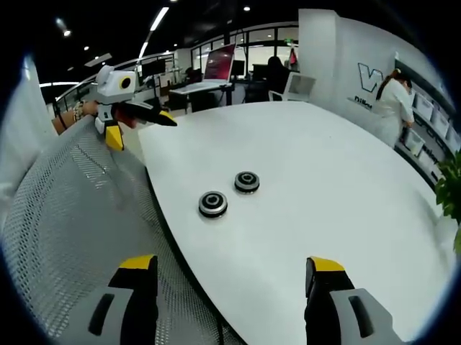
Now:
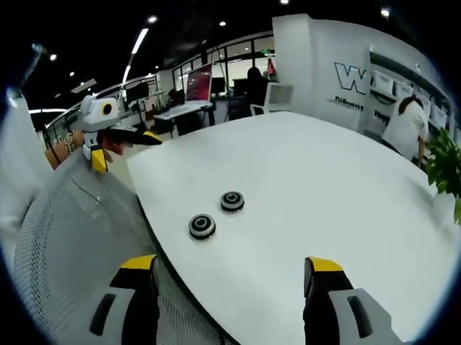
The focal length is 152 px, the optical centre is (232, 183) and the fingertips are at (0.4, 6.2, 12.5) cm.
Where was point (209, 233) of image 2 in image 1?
[220, 212]
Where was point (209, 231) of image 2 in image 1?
[220, 209]
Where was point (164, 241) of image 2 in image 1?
[170, 218]
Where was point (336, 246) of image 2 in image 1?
[341, 246]
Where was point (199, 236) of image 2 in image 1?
[209, 214]
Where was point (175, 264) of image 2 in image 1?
[180, 242]
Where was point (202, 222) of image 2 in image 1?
[213, 199]
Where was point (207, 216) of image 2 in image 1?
[220, 194]
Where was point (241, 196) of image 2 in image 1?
[257, 178]
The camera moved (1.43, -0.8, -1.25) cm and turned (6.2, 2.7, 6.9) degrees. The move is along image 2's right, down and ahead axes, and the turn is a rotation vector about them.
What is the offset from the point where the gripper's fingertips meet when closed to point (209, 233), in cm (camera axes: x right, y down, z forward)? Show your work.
Same point in image 1: (220, 212)
Lens distortion: small
With the camera's turn undone = (220, 212) rotated by (-6.2, -2.7, -6.9) degrees = (217, 231)
Parallax in x = 217 - 209 = 8 px, too small to triangulate
Estimated depth: about 21.9 cm
Right of the camera: about -3.4 cm
Down from the camera: about 7.6 cm
Offset = (right, down, depth) - fingertips = (-3.4, 7.6, 21.9) - (0.4, 6.2, 12.5) = (-3.8, 1.4, 9.4) cm
Between the fingers? no
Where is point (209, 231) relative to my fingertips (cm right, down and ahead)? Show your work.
Same point in image 1: (220, 209)
Lens distortion: small
With the camera's turn undone = (220, 209) rotated by (-6.2, -2.7, -6.9) degrees = (217, 228)
Parallax in x = 217 - 209 = 8 px, too small to triangulate
Estimated depth: about 21.9 cm
Right of the camera: about -3.4 cm
Down from the camera: about 7.2 cm
Offset = (right, down, depth) - fingertips = (-3.4, 7.2, 21.9) - (0.4, 6.2, 12.5) = (-3.8, 1.0, 9.4) cm
Between the fingers? no
